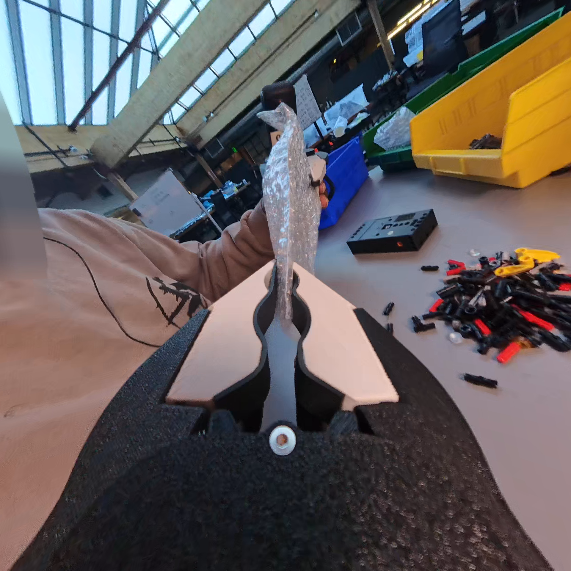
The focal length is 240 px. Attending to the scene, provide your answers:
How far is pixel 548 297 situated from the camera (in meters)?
0.163

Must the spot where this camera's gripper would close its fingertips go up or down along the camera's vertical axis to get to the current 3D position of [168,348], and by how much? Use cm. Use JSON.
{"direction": "down", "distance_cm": 3.5}

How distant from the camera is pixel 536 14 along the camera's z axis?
3.655 metres

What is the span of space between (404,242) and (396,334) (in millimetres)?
133

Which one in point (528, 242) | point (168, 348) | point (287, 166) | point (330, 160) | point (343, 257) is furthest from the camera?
point (330, 160)

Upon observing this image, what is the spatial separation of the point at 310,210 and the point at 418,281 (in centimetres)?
16.5

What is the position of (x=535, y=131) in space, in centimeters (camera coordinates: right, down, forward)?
(24.5, -15.1, 23.5)

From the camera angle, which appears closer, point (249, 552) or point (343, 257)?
point (249, 552)

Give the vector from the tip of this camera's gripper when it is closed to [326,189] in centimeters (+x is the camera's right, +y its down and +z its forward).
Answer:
(7.6, -16.4, 29.1)

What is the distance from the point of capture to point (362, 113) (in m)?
2.282

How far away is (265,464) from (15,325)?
0.972ft

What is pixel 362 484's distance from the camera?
4.5cm

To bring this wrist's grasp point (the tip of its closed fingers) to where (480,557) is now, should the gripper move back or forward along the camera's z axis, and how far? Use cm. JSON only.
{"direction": "back", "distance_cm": 11.5}

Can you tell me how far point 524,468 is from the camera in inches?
4.56

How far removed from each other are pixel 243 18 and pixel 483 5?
348.2 cm

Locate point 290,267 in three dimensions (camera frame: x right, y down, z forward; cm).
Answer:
(0.2, -0.9, 12.6)

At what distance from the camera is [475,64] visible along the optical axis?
0.548 meters

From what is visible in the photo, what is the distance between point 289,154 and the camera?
13.5 cm

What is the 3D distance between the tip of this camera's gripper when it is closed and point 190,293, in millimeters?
293

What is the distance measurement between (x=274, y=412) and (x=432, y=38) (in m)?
4.279

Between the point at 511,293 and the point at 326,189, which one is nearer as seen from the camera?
the point at 511,293

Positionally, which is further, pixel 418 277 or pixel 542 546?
pixel 418 277

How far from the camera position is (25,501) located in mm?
162

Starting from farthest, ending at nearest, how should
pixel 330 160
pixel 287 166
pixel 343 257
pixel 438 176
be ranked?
pixel 330 160
pixel 438 176
pixel 343 257
pixel 287 166

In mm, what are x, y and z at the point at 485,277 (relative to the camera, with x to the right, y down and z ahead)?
(164, -6, 196)

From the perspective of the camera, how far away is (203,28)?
13.264 ft

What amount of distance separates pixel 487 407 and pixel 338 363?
13.3 cm
